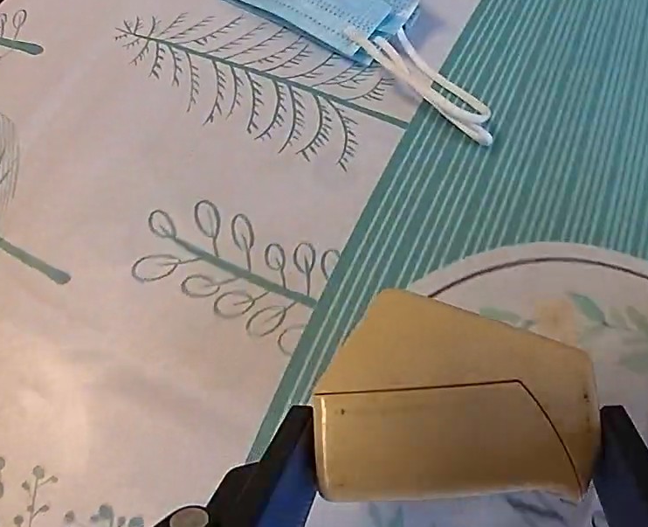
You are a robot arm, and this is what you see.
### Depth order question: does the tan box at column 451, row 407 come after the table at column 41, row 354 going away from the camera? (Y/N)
N

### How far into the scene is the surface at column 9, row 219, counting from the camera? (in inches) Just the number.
7.5

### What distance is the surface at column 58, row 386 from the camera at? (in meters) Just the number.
0.168

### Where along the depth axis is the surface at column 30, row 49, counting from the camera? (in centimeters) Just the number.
22.6

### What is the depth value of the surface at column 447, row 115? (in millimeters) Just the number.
203

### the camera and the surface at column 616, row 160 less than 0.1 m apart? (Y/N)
N

